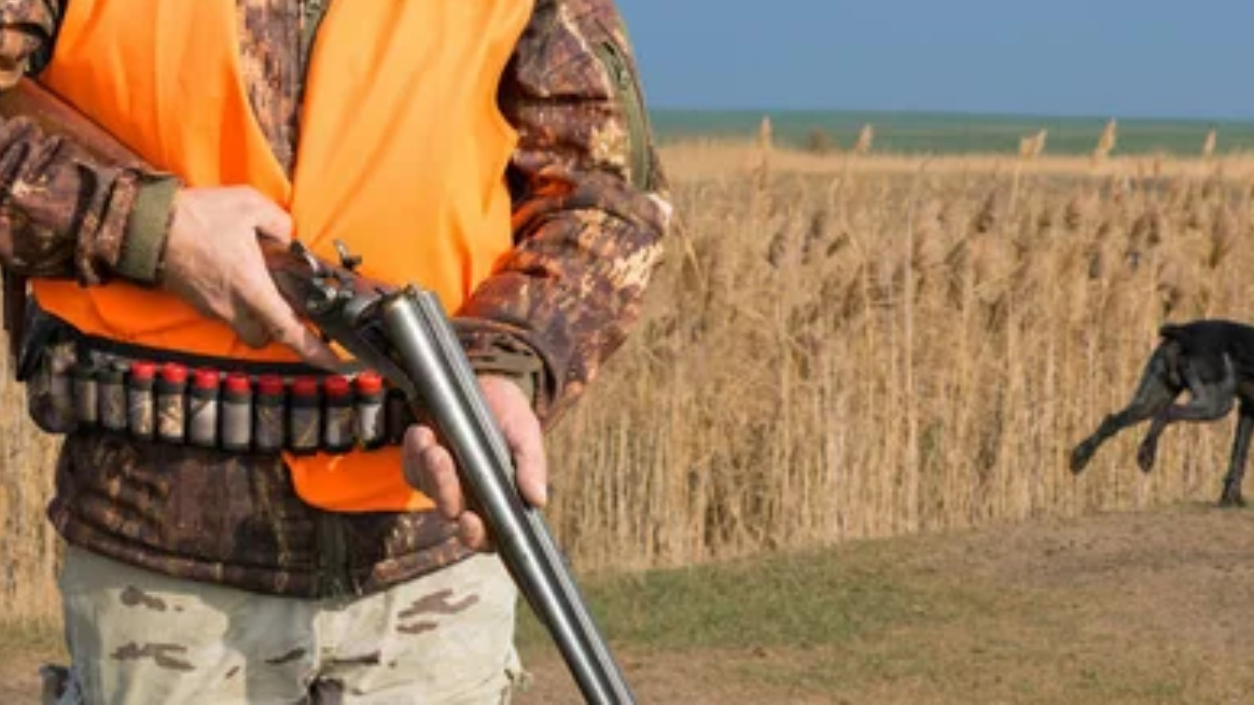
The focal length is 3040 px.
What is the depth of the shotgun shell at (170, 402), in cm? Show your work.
Edge pixels: (173, 363), (169, 440)
True span: about 7.7 cm
Apparent span = sqrt((173 - 169)^2 + (440 - 363)^2) = 77 px
Distance = focal length * true span / apparent span = 3040 * 7.7 / 77 = 304.0 cm
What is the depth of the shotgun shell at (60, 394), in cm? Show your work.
Edge pixels: (55, 347), (59, 433)
True span: about 8.8 cm
Apparent span = sqrt((59 - 55)^2 + (433 - 347)^2) = 86 px
Distance = focal length * true span / apparent span = 3040 * 8.8 / 86 = 311.1 cm
